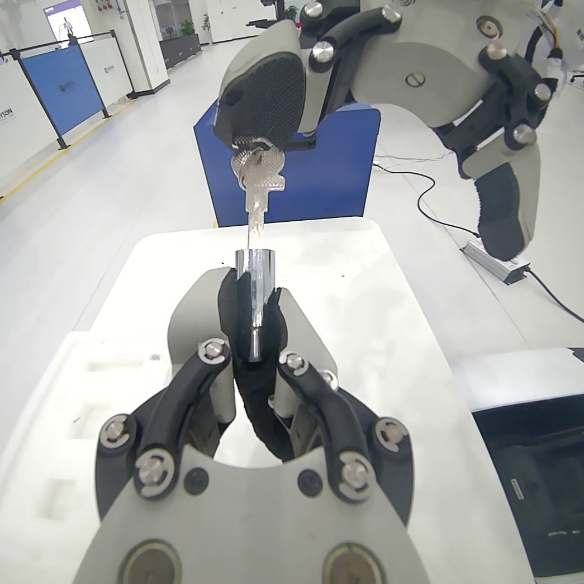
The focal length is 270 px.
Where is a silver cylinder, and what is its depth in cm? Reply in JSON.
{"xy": [254, 265], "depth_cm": 11.6}
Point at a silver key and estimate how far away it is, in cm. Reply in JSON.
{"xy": [256, 166], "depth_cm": 13.2}
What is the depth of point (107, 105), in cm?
426.3
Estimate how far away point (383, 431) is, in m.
0.071
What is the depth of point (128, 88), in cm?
475.0
